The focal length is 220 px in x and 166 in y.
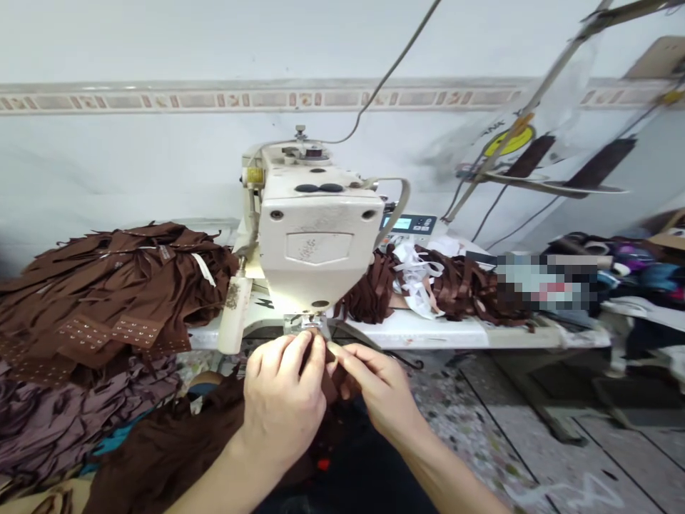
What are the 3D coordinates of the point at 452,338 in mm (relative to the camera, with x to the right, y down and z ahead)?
(207, 215, 524)

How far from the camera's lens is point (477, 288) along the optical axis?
2.015 ft

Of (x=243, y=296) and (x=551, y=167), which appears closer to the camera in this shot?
(x=243, y=296)

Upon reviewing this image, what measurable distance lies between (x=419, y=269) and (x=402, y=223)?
0.696ft

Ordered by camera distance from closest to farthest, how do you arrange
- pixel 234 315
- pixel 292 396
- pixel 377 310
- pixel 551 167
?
pixel 234 315, pixel 292 396, pixel 377 310, pixel 551 167

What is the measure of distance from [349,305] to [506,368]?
3.982 feet

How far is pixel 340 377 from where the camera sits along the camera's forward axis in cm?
28.8

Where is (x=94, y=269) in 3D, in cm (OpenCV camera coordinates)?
(-47.8, 3.4, 32.8)

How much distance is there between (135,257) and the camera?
37.6 cm

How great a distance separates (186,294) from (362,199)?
1.265 ft

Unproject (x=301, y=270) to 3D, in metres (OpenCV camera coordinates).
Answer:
(-0.034, 0.014, 0.183)

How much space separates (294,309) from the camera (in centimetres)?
23.8

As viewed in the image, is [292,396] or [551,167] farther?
[551,167]

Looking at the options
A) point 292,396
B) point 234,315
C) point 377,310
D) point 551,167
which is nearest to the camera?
point 234,315

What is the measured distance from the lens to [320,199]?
145 mm

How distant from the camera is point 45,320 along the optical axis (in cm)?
25.3

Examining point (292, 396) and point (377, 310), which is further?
point (377, 310)

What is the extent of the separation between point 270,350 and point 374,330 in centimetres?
28.0

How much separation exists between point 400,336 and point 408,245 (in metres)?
0.30

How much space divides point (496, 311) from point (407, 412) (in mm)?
427

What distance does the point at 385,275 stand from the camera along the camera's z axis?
1.899ft

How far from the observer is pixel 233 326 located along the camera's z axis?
188mm

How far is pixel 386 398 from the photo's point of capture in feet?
0.84
